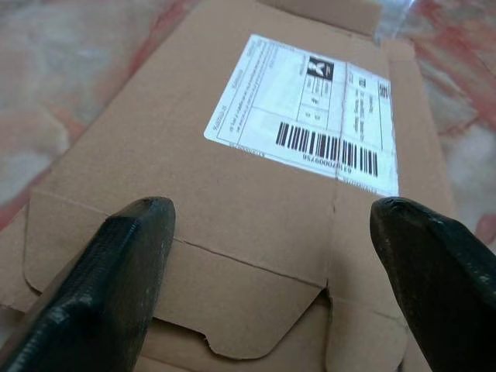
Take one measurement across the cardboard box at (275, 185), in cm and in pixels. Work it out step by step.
Actual size ≈ 17.8 cm
Edges: (40, 184), (447, 186)
Size in the image = √((447 - 40)² + (186 - 184)²) = 407 px
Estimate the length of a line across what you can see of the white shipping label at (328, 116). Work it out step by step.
Actual size ≈ 9.3 cm
Edges: (228, 84), (394, 138)
Size in the image = √((394 - 228)² + (138 - 84)²) = 175 px
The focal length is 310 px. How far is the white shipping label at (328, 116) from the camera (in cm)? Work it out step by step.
Depth = focal length · actual size / size in the image = 310 · 9.3 / 175 = 16.5 cm
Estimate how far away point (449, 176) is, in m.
0.15
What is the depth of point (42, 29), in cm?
20.1
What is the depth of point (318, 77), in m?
0.19
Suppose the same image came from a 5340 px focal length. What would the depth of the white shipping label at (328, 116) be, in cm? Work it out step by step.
Depth = focal length · actual size / size in the image = 5340 · 9.3 / 175 = 283.8 cm
